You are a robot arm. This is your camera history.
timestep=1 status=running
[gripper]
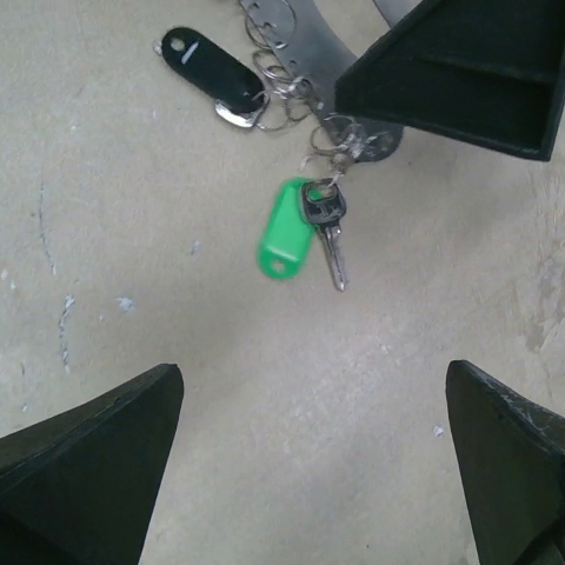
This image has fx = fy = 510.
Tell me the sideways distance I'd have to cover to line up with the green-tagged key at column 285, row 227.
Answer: 1.7 centimetres to the left
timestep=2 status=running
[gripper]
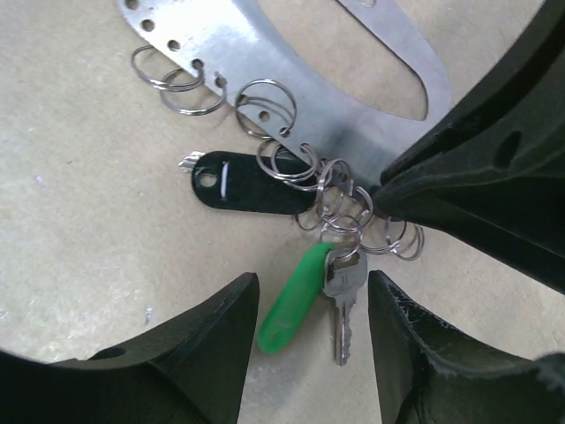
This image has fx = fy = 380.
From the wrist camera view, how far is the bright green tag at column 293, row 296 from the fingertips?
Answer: 1.0 centimetres
